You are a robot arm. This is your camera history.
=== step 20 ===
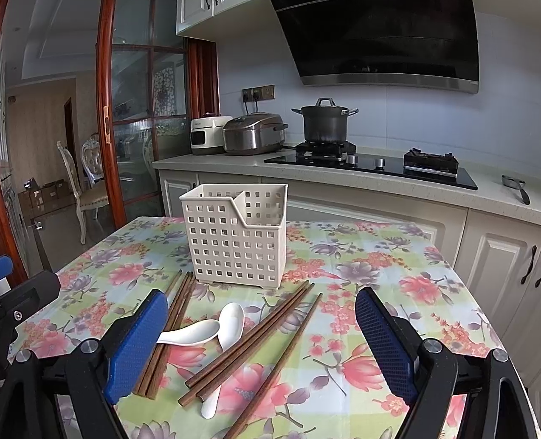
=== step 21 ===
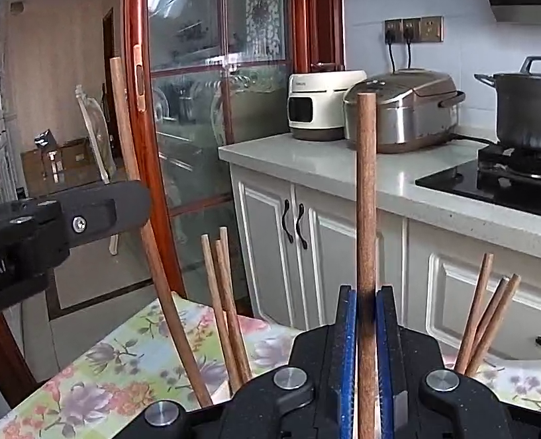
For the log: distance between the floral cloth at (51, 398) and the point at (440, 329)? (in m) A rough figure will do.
0.72m.
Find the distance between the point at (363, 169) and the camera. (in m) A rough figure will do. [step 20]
0.81m.
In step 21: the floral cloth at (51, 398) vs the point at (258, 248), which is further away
The point at (258, 248).
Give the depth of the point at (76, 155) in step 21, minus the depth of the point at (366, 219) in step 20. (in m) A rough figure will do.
4.49m.
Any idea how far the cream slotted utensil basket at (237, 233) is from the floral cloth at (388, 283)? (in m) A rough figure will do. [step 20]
0.26m.
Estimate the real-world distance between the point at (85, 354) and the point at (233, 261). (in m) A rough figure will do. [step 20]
0.33m.
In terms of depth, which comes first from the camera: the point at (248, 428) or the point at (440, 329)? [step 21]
The point at (248, 428).
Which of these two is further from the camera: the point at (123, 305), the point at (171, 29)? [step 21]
The point at (123, 305).
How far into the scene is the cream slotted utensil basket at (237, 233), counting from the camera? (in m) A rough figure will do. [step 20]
0.37m.
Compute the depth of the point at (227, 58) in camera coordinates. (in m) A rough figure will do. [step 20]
1.59m.
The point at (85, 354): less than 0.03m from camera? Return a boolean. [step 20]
False
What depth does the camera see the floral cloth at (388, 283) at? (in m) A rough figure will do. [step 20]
0.40m.
